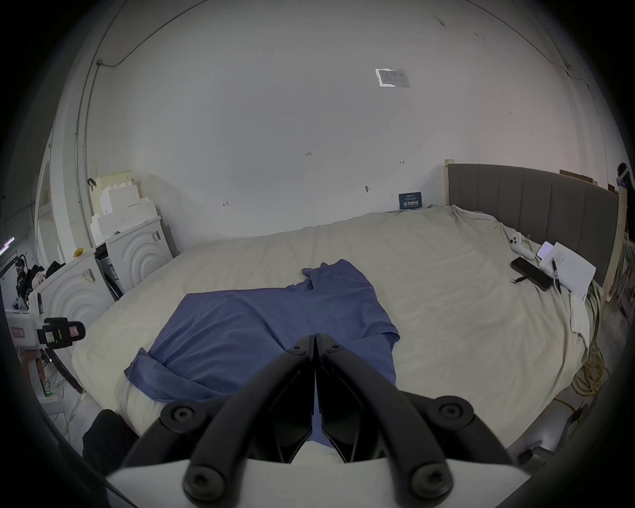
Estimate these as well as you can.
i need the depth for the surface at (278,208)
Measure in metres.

Roughly 1.224 m.

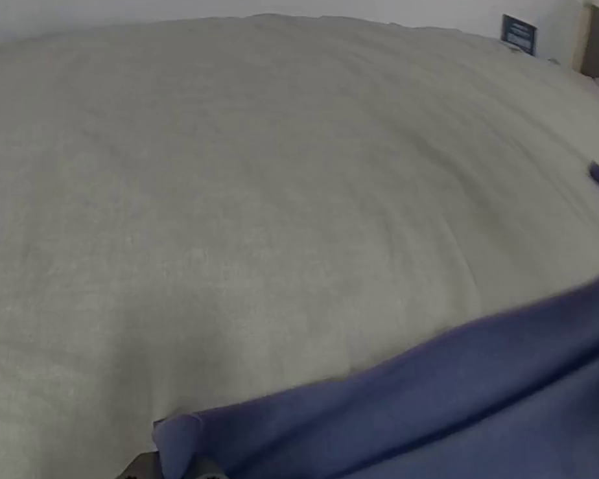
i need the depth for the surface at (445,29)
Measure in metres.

Roughly 0.974 m.

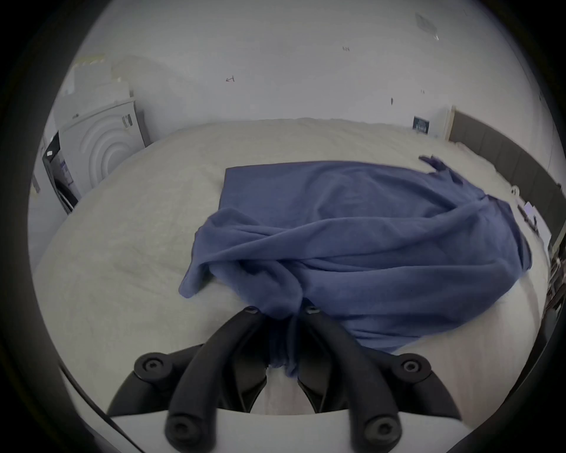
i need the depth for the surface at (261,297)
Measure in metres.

Roughly 0.104 m.

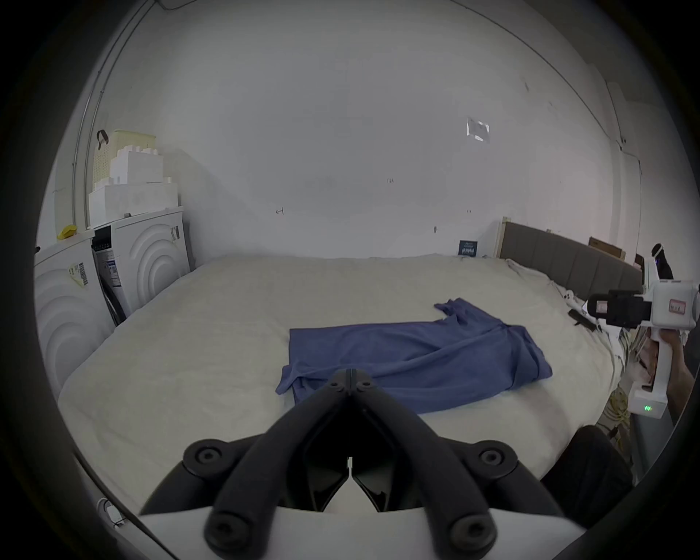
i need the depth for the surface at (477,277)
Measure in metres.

Roughly 0.903 m.

